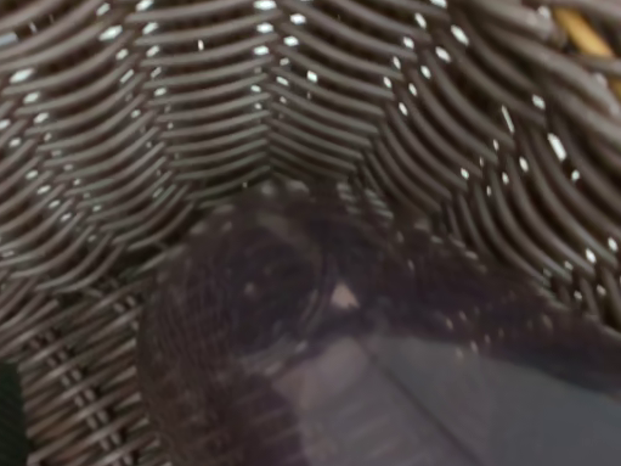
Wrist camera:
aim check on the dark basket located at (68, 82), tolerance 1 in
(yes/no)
No

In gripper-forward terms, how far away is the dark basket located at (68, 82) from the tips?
Roughly 22 mm

